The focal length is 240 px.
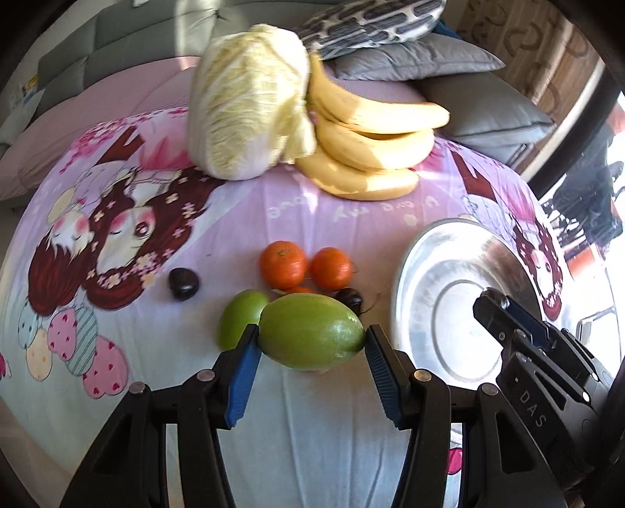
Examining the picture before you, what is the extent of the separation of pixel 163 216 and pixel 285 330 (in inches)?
8.24

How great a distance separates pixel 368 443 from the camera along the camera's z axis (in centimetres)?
15.4

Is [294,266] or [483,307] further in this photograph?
[294,266]

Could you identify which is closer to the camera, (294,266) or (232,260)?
(294,266)

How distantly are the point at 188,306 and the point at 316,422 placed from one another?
14.4 centimetres

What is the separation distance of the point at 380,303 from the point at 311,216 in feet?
0.36

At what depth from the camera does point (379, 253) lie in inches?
9.12

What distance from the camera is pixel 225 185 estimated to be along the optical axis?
9.73 inches

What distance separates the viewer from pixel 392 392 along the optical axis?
2.93 inches

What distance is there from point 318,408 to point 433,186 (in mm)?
306

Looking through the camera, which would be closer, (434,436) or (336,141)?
(434,436)

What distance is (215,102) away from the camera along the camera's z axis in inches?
5.63

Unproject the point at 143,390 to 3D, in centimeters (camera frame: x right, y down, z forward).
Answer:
(-6.0, 4.4, 6.2)

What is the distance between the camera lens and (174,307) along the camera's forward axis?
0.18 m

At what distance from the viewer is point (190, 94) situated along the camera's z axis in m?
0.15

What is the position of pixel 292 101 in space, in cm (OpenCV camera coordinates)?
(-1.5, -13.5, 15.9)

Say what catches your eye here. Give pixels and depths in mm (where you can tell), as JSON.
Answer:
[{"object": "green mango", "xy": [311, 331], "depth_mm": 100}, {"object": "cartoon-print cloth", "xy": [98, 242]}, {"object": "dark plum", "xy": [184, 283], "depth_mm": 179}]

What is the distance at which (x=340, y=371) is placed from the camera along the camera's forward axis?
7.12 inches
